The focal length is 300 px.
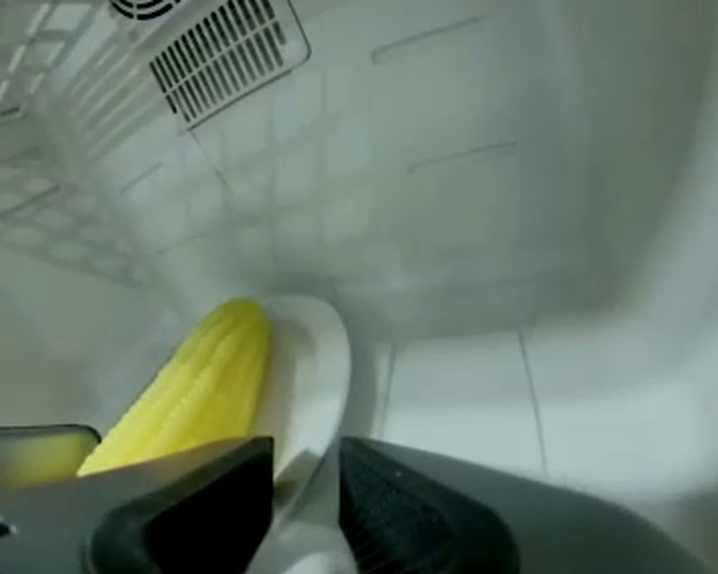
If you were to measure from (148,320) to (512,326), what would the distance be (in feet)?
0.97

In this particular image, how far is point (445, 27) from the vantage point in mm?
114

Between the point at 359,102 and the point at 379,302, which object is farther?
the point at 379,302

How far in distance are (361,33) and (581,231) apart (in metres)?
0.14

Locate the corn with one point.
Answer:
(191,385)

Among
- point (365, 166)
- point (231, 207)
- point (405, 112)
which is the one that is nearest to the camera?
point (405, 112)

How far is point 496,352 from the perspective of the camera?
5.59 inches

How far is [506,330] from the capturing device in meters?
0.15

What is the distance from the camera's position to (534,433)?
10.4cm

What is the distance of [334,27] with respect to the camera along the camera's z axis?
122 mm

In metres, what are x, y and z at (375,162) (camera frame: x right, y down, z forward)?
(0.010, -0.066, 0.158)

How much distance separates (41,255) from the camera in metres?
0.16

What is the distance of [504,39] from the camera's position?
0.11 metres

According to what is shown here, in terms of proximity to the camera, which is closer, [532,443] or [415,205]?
[532,443]

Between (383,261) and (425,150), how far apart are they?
6.9 centimetres

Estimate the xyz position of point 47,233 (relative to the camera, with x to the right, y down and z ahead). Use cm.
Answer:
(-24.5, -4.6, 16.7)

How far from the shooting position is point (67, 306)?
179 millimetres

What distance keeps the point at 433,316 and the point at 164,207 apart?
0.20 m
